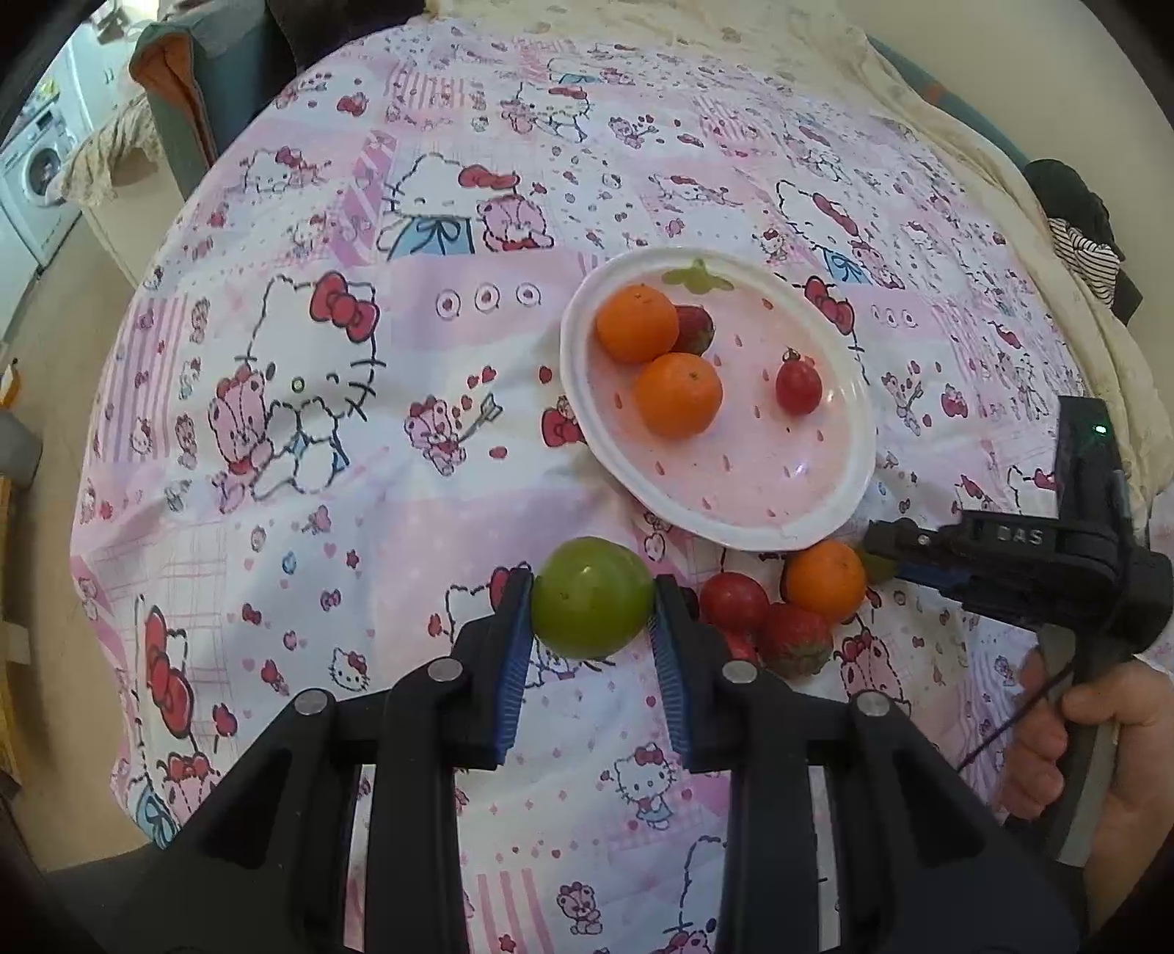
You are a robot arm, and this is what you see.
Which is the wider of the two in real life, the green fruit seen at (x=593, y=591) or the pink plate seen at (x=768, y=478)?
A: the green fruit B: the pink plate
B: the pink plate
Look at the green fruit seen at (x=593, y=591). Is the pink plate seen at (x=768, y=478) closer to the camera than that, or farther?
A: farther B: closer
A: farther
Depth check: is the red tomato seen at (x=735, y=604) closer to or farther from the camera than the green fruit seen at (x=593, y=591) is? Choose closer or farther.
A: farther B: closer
A: farther
